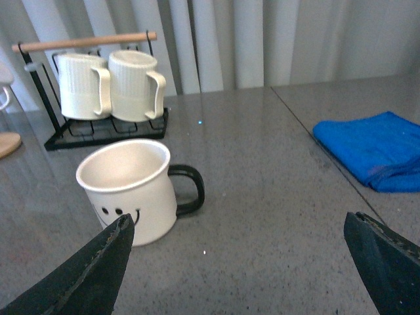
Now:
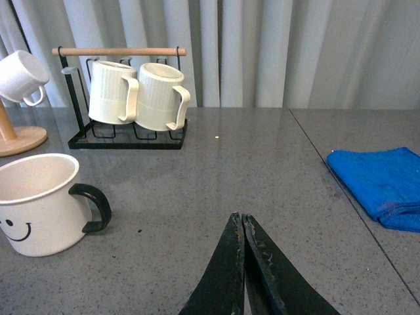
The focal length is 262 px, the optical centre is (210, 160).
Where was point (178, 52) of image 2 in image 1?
[148, 37]
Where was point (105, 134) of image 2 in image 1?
[83, 133]
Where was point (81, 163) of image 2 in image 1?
[60, 164]
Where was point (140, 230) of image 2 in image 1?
hidden
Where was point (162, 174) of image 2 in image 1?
hidden
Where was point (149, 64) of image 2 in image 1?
[118, 52]
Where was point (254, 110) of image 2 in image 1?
[235, 92]
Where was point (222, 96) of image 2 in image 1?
[202, 81]
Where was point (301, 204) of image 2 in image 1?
[291, 178]
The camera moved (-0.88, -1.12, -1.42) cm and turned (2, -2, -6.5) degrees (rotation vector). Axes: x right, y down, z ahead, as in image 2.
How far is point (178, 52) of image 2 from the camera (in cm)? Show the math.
In image 1: (148, 37)
Lens distortion: small
With the camera's turn undone = (148, 37) rotated by (-2, 2, 6.5) degrees = (172, 43)
Disparity in y = 43 - 52 = -9 px, too small to triangulate
Depth ≈ 47.8 cm
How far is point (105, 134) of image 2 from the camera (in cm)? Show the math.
In image 1: (83, 133)
Lens distortion: small
With the camera's turn undone = (83, 133) rotated by (-2, 2, 6.5) degrees = (98, 129)
Disparity in x = 98 - 105 = -7 px, too small to triangulate
Depth ≈ 56.9 cm
